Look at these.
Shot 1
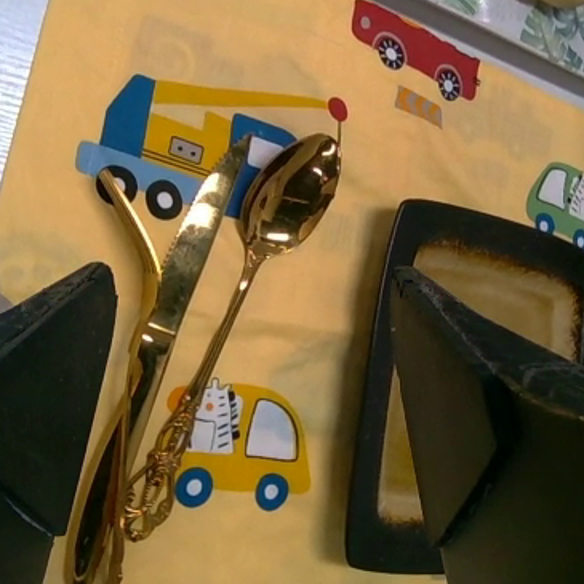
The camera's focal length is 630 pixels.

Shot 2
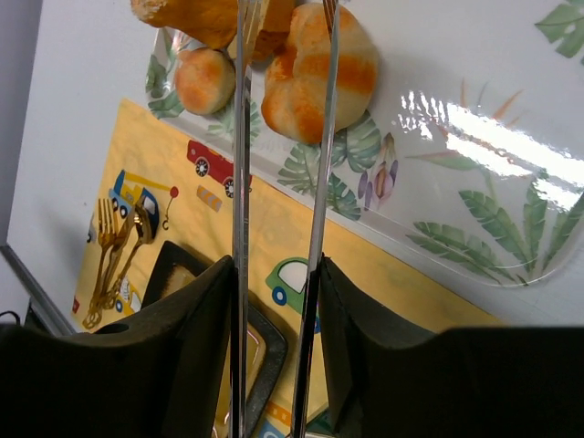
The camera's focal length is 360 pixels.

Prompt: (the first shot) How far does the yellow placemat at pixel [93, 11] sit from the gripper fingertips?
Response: 18.4 centimetres.

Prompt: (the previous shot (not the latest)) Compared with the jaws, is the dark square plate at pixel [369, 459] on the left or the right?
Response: Right.

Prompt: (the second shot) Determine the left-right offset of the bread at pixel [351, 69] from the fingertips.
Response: Right: 4.7 centimetres.

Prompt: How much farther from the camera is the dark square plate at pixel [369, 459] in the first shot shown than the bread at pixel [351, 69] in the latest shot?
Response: 6.9 centimetres.

